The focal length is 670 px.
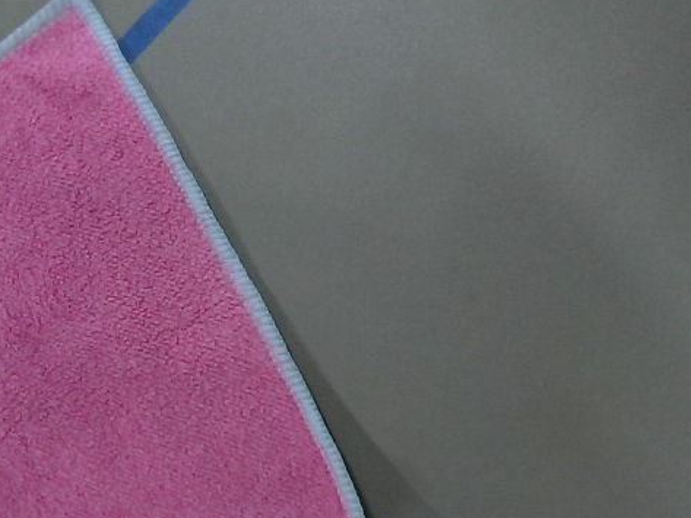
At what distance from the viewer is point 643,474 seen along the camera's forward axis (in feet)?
0.672

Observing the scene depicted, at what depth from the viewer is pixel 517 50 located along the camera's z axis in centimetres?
21.9

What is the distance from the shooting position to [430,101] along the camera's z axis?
0.224 m

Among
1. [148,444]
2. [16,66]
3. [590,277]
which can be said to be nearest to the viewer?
[590,277]

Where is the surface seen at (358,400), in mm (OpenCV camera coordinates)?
(4, 47, 223)

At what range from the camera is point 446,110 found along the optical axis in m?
0.223

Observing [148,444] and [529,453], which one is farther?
[148,444]

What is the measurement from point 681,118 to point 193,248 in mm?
160

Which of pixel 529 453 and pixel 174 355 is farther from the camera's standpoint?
pixel 174 355

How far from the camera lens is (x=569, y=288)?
21.2cm

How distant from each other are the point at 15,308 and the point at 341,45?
156 millimetres

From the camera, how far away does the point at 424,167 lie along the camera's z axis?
0.732 feet

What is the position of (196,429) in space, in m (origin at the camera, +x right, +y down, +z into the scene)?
(-0.052, 0.060, 0.232)

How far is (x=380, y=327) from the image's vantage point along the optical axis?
223mm

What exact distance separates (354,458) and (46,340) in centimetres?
12.5

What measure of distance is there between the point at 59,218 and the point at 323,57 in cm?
11.5

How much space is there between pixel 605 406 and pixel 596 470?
20 millimetres

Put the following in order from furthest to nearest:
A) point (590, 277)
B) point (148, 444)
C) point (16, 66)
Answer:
point (16, 66), point (148, 444), point (590, 277)

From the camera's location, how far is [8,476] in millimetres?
249

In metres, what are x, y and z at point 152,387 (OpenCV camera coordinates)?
(-0.070, 0.046, 0.237)

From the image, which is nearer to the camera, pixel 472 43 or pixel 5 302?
pixel 472 43

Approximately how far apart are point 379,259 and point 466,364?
0.044 metres

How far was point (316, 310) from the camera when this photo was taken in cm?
22.8
